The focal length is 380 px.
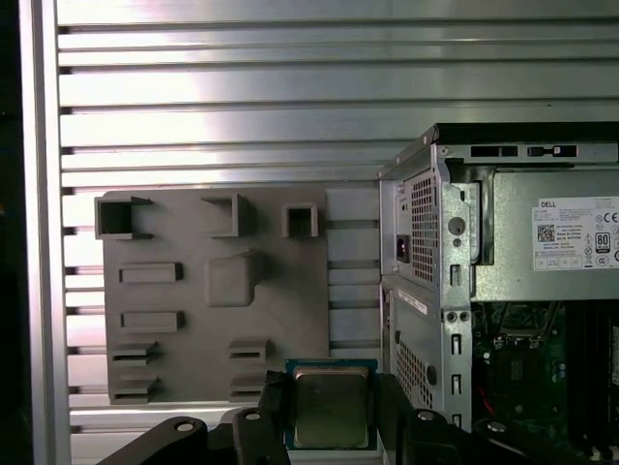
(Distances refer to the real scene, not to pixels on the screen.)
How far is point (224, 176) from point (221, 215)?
1.56 inches

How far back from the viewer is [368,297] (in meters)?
0.383

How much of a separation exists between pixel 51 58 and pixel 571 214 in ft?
1.540

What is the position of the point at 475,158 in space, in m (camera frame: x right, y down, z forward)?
(0.094, -0.045, 0.213)

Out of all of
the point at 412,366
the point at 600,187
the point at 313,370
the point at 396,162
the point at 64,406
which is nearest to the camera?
the point at 313,370

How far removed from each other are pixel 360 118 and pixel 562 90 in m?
0.207

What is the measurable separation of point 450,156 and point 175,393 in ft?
1.089

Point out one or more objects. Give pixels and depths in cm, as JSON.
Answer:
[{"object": "cpu", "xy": [331, 401], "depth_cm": 14.9}]

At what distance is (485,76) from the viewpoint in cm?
38.1

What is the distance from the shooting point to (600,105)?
1.256 feet

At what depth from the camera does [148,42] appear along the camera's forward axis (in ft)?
1.247

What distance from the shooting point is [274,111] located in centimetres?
38.1

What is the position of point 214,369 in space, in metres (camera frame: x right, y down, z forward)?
(-0.092, 0.128, 0.376)

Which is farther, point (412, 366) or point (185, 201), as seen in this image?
point (185, 201)

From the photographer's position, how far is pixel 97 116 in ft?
1.250

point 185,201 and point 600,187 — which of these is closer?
point 600,187

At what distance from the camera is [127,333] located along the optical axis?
37.2 cm

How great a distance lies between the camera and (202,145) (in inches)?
15.01
